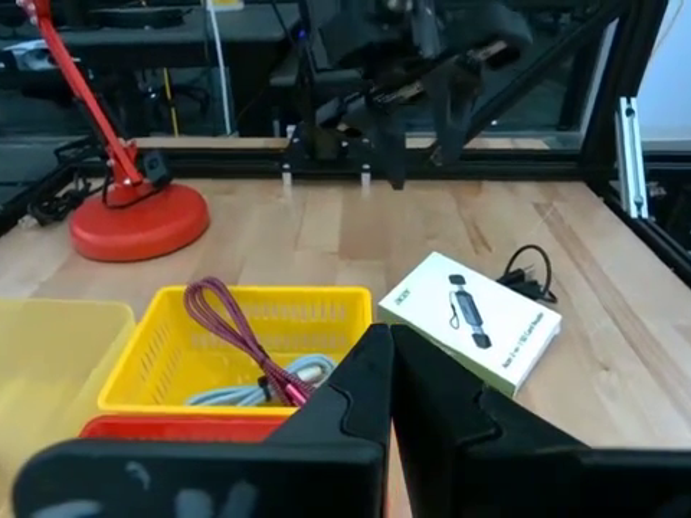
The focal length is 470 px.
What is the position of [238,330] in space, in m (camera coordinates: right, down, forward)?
(-0.075, 0.050, 0.322)

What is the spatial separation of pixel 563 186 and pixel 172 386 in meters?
0.56

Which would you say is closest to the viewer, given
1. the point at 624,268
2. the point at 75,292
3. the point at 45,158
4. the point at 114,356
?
the point at 114,356

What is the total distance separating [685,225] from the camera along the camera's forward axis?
0.66m

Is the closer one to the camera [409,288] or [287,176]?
[409,288]

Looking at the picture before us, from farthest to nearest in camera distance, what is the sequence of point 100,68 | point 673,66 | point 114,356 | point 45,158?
point 45,158
point 673,66
point 100,68
point 114,356

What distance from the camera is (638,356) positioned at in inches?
14.20

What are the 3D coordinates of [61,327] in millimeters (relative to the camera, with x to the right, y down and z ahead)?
(-196, 47, 313)

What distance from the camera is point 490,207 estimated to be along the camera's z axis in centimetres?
58.0

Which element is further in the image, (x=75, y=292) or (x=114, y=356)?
(x=75, y=292)

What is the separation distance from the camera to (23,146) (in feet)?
10.83

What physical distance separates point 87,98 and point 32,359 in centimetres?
30.0

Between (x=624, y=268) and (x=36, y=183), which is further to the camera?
(x=36, y=183)

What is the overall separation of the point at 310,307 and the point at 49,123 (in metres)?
3.61

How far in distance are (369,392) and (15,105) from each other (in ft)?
12.93

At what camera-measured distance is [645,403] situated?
0.32 m

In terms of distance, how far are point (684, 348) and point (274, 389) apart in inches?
12.53

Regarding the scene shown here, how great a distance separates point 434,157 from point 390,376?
1.947 feet

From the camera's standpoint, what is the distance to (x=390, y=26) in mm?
349

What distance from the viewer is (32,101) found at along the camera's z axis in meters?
3.08

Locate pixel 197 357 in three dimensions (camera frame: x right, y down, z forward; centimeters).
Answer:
(-11.3, 7.5, 35.1)

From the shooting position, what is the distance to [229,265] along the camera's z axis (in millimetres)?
466

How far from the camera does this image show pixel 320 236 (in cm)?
51.7
